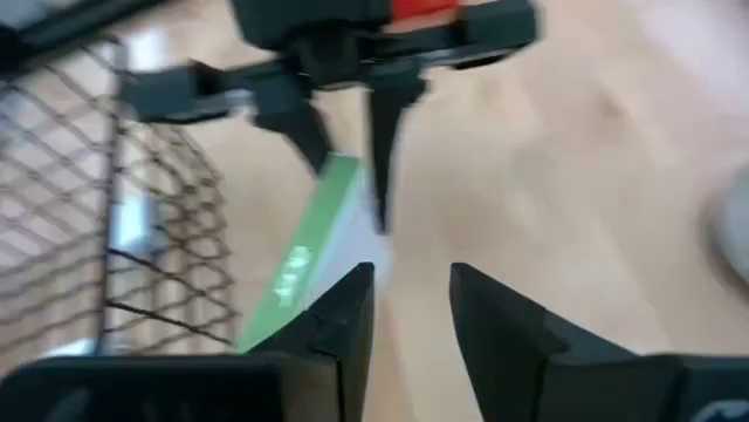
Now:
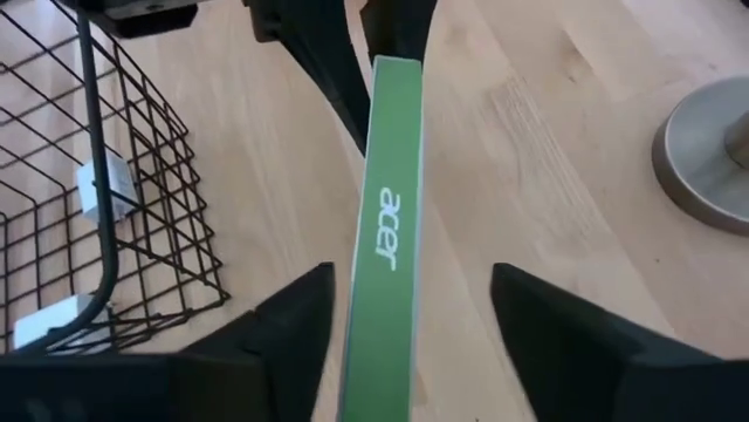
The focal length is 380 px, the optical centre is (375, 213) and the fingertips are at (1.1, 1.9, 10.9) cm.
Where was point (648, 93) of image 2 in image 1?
[703, 155]
